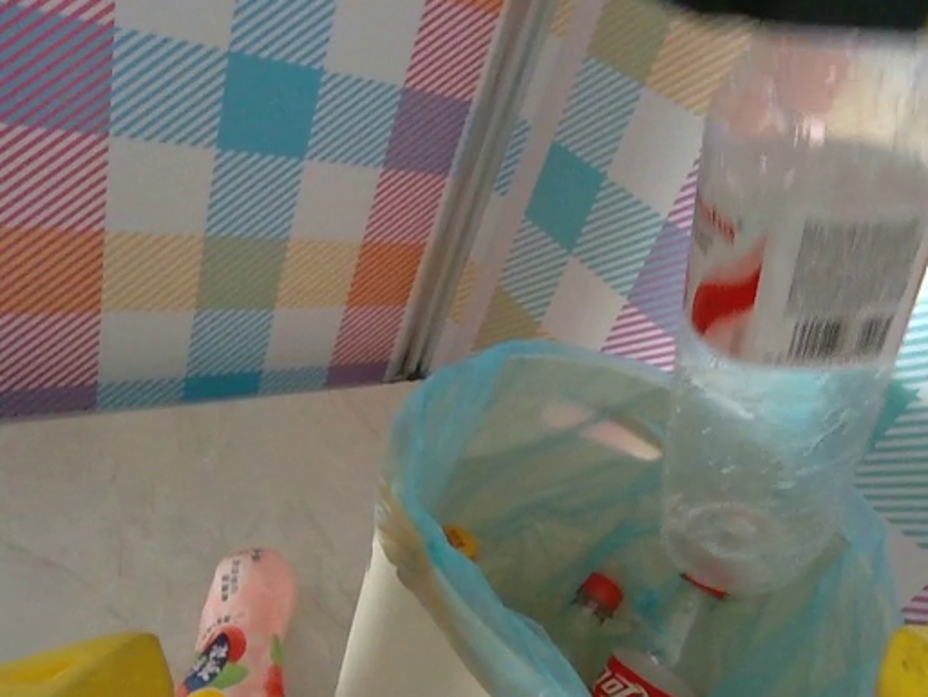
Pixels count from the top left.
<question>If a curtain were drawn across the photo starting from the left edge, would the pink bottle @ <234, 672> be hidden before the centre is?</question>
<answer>yes</answer>
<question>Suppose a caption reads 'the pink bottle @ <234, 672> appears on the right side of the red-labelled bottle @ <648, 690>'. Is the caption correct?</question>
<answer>no</answer>
